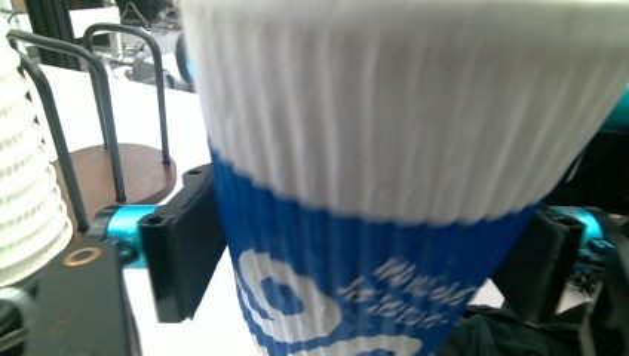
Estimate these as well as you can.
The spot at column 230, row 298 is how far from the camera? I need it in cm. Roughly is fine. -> About 22 cm.
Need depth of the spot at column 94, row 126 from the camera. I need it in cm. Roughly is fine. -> About 38 cm.
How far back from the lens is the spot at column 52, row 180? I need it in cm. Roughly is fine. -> About 20 cm.
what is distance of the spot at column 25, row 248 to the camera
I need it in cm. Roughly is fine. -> About 18 cm.
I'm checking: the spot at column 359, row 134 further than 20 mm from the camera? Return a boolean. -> True
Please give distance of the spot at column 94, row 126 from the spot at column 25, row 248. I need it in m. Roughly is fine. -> About 0.24 m.
